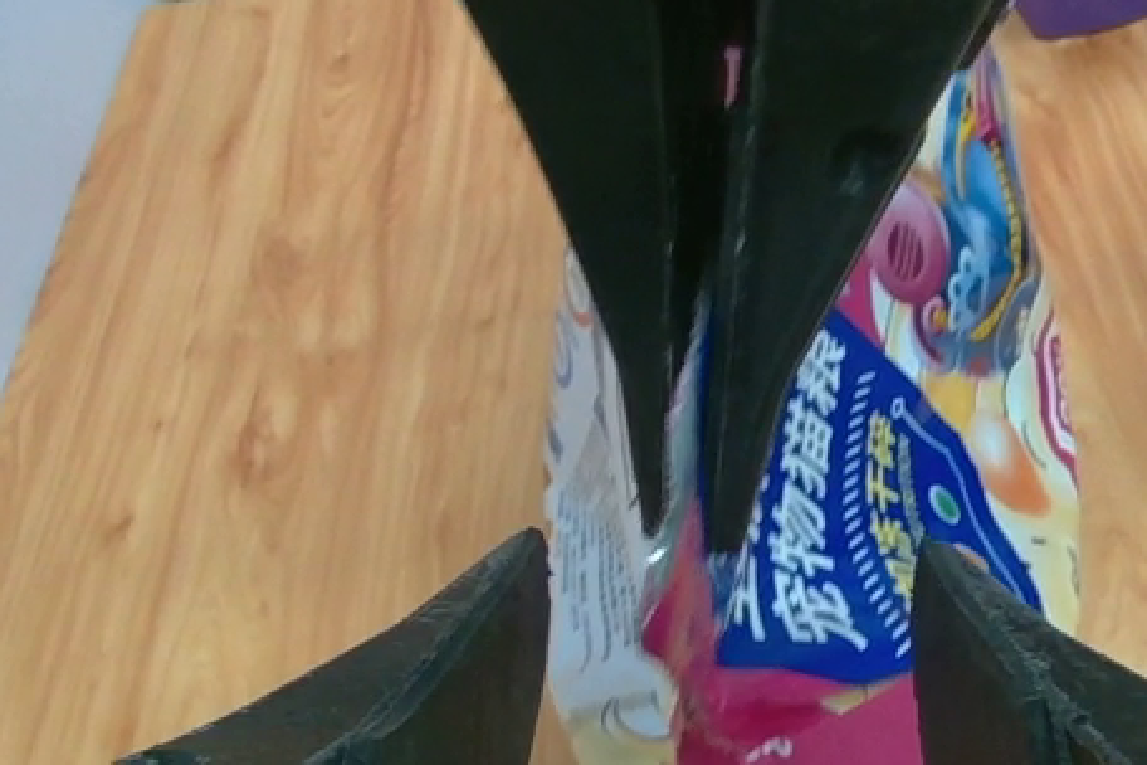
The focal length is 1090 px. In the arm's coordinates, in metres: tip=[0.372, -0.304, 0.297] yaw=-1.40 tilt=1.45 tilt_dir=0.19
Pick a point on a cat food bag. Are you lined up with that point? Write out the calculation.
Cat food bag: pixel (730, 668)
Spot straight below the gripper: (800, 725)
Gap right in the image: about -0.010 m
Gap up in the image: about 0.006 m
Image right, in the arm's axes = (cos(yaw), sin(yaw)) = (cos(-1.40), sin(-1.40)) = (0.170, -0.985)
Image up, in the arm's axes = (-sin(yaw), cos(yaw)) = (0.985, 0.170)
Move = gap right * image right + gap up * image up = -0.010 * (0.170, -0.985) + 0.006 * (0.985, 0.170) = (0.004, 0.011) m
Goal = tip + move = (0.372, -0.304) + (0.004, 0.011) = (0.376, -0.293) m
Length of the move = sqrt(0.004^2 + 0.011^2) = 0.012 m
Lined up (within 0.02 m)? 0.012 < 0.02, so yes
